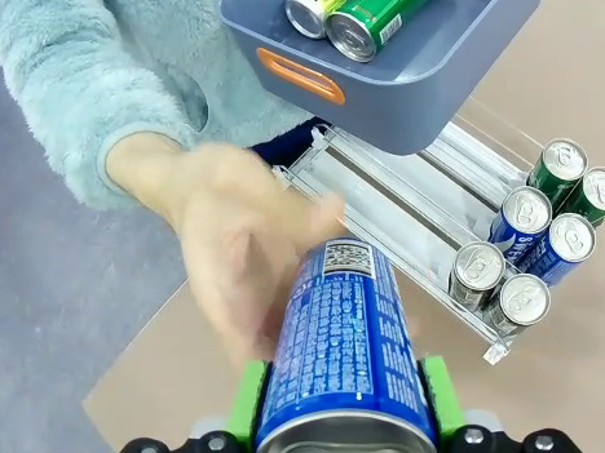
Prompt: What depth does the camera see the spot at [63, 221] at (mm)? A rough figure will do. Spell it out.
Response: one thousand eight hundred twenty-two millimetres

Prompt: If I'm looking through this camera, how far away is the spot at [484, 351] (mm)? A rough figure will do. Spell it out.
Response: five hundred twenty millimetres

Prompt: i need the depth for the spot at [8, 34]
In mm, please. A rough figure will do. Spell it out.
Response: three hundred forty-four millimetres

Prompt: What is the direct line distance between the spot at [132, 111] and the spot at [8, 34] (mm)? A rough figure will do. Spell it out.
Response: one hundred eighty-nine millimetres

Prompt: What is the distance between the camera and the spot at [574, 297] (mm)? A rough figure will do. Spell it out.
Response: five hundred sixteen millimetres

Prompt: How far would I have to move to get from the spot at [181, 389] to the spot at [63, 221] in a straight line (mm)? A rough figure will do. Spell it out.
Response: one thousand five hundred thirty millimetres

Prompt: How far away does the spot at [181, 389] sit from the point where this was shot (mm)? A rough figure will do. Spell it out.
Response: five hundred eighty-two millimetres

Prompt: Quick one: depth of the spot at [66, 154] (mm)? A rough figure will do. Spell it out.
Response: three hundred eight millimetres

